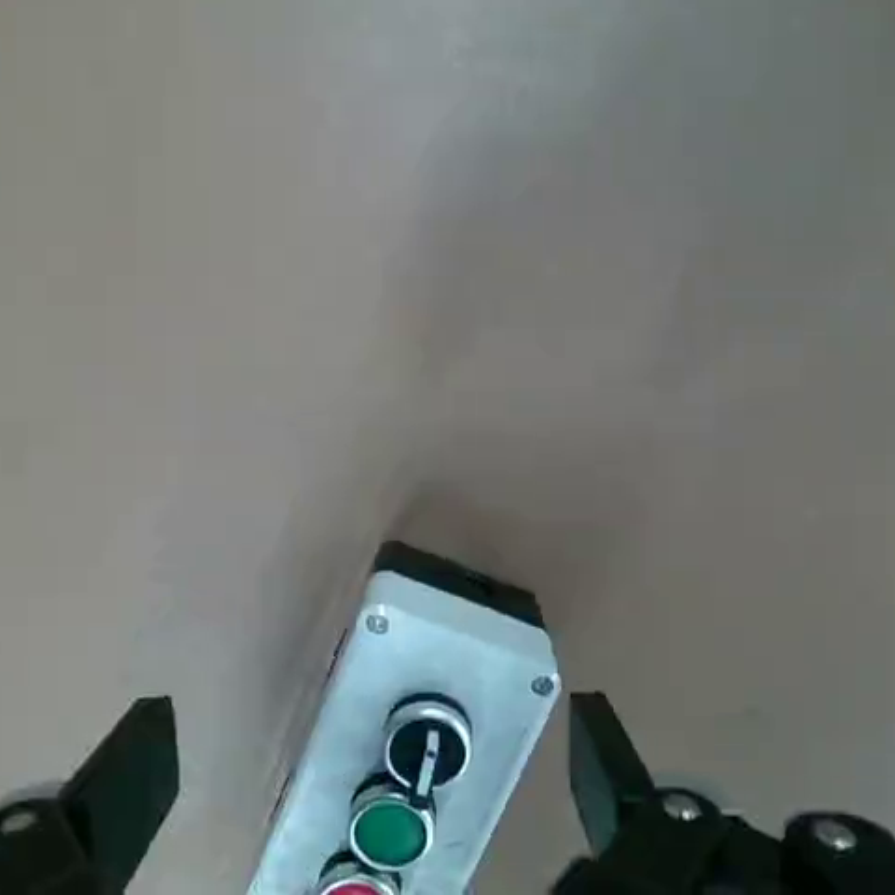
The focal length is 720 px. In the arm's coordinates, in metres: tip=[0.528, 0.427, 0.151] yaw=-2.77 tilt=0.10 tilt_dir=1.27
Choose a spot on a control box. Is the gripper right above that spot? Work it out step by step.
Control box: pixel (442, 688)
Where the gripper would land: (420, 519)
Offset right in the image ≈ 0.011 m
Offset up in the image ≈ -0.037 m
Image right, in the arm's axes = (cos(yaw), sin(yaw)) = (cos(-2.77), sin(-2.77)) = (-0.932, -0.363)
Image up, in the arm's axes = (-sin(yaw), cos(yaw)) = (0.363, -0.932)
Move = offset right × image right + offset up × image up = 0.011 × (-0.932, -0.363) + (-0.037) × (0.363, -0.932) = (-0.024, 0.030) m
New position = tip + move = (0.528, 0.427) + (-0.024, 0.030) = (0.504, 0.457) m
Length of the move = √((-0.024)² + 0.030²) = 0.038 m
Lined up (within 0.02 m)? 0.038 ≥ 0.02, so no
